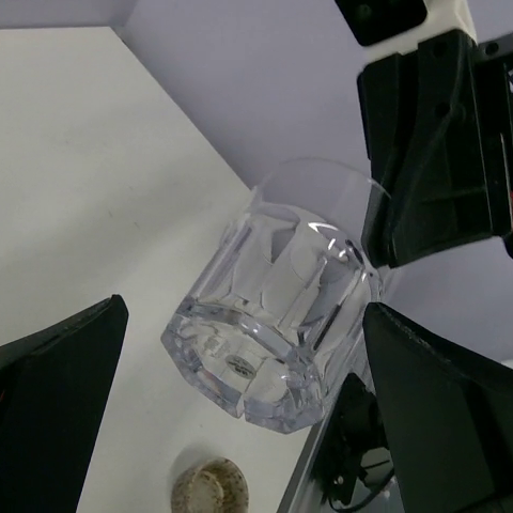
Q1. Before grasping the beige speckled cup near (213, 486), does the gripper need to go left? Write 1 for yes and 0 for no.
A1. 1

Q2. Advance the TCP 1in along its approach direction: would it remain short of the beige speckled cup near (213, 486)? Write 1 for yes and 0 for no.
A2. 0

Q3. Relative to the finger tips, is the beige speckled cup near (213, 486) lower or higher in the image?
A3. lower

